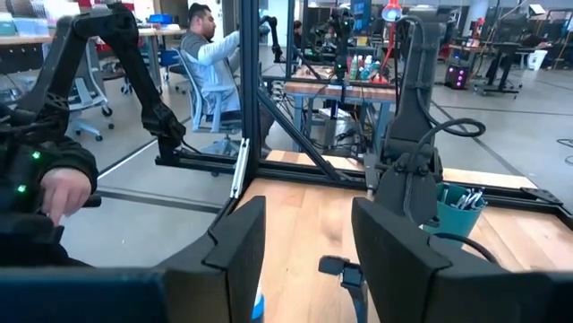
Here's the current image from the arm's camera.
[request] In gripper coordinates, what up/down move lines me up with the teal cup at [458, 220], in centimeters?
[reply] Go 19.6 centimeters down.
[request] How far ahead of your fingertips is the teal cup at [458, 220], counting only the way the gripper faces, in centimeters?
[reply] That'd be 30.1 centimeters.
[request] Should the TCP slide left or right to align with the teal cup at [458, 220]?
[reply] Right.
